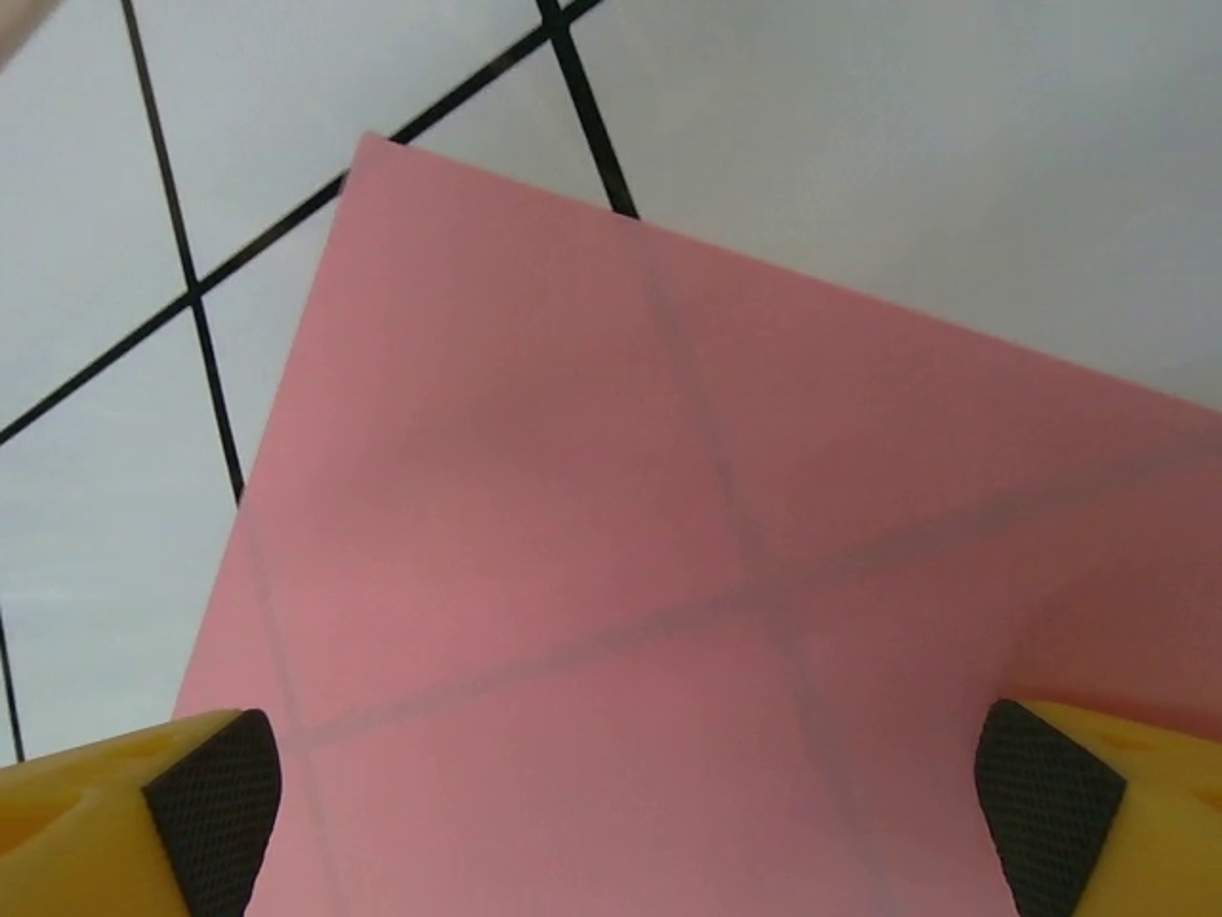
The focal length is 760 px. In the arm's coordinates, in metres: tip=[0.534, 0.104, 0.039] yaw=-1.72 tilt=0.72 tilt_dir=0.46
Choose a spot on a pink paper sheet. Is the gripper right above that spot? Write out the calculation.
Pink paper sheet: at (652, 553)
Going straight down, the gripper lands at: (693, 709)
Gap right in the image ≈ -0.006 m
Gap up in the image ≈ 0.023 m
Image right, in the arm's axes = (cos(yaw), sin(yaw)) = (cos(-1.72), sin(-1.72)) = (-0.149, -0.989)
Image up, in the arm's axes = (-sin(yaw), cos(yaw)) = (0.989, -0.149)
Move = gap right * image right + gap up * image up = -0.006 * (-0.149, -0.989) + 0.023 * (0.989, -0.149) = (0.024, 0.003) m
Target = tip + move = (0.534, 0.104) + (0.024, 0.003) = (0.558, 0.107) m
Distance to move = sqrt(0.024^2 + 0.003^2) = 0.024 m
Lined up (within 0.02 m)? 0.024 >= 0.02, so no
